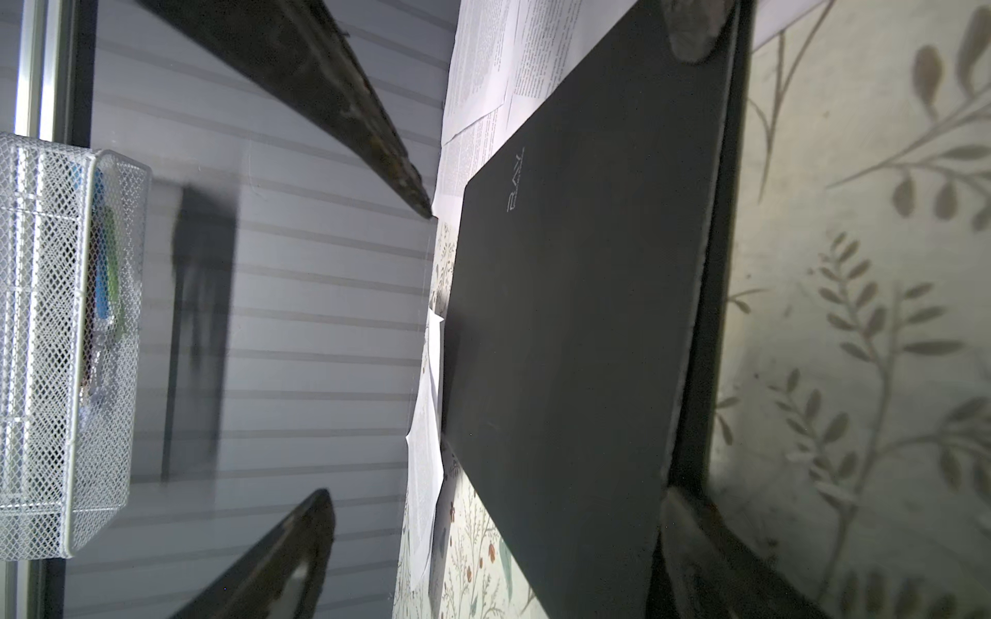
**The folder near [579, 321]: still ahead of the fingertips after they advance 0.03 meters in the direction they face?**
yes

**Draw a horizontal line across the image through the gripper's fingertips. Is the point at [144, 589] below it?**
yes

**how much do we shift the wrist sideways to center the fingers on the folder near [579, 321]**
right: 0.038 meters

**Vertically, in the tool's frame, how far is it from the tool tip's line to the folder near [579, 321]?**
up: 0.015 meters

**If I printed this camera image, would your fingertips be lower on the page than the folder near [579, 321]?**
yes

